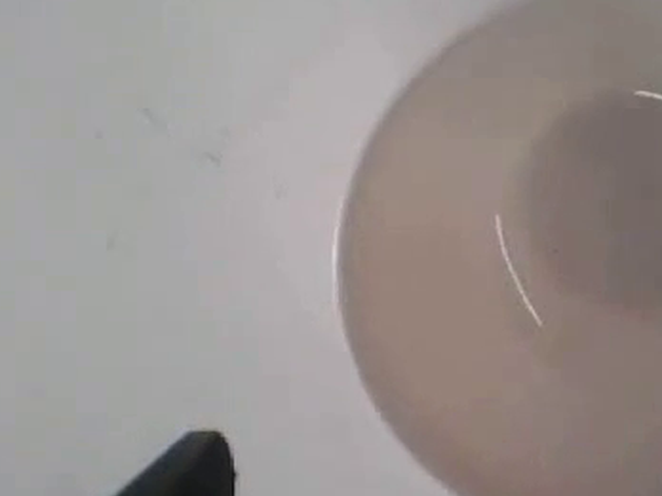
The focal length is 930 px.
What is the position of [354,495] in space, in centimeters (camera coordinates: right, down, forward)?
(0.6, 6.5, 24.7)

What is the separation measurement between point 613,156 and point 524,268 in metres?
0.034

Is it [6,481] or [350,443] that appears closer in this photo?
[350,443]

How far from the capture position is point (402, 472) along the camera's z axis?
24.2cm

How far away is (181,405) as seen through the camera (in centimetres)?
25.1

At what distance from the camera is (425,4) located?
0.204 metres

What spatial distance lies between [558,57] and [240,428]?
0.409ft

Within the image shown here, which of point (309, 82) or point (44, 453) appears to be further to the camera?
point (44, 453)

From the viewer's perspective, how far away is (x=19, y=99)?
23.4 cm

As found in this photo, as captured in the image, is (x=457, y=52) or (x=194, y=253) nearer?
(x=457, y=52)

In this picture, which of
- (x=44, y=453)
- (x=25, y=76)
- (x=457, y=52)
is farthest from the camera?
(x=44, y=453)

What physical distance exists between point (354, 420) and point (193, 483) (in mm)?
141

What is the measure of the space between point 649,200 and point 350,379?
0.086 meters

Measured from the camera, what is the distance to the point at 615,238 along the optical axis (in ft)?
0.688

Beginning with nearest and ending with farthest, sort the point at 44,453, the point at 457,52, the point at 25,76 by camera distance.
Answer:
the point at 457,52
the point at 25,76
the point at 44,453

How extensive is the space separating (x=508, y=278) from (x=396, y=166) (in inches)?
1.48

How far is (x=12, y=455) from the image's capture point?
10.52 inches

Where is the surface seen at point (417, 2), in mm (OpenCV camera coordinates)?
(19, -54, 204)

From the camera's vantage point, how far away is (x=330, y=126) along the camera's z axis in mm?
218

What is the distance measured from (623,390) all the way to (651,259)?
3.1 cm

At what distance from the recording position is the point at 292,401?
0.244 meters

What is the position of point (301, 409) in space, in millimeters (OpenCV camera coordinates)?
(-7, 42, 244)

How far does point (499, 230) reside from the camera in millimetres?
216
